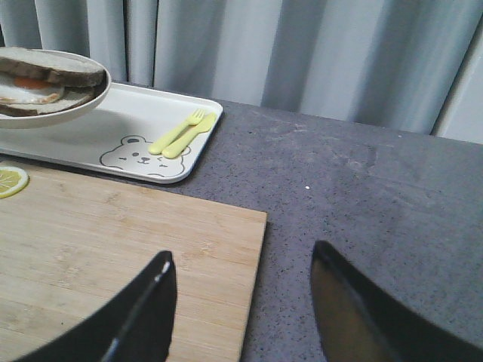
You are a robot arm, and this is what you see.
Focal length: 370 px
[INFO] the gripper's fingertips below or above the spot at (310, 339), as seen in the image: Above
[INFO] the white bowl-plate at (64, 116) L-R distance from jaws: Left: 20cm
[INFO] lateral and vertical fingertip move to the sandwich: Left: 24cm / up: 2cm
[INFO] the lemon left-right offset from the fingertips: Left: 26cm
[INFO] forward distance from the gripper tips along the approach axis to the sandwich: 35cm
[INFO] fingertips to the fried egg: 43cm
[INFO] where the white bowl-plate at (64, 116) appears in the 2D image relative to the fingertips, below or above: Above
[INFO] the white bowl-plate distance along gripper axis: 32cm
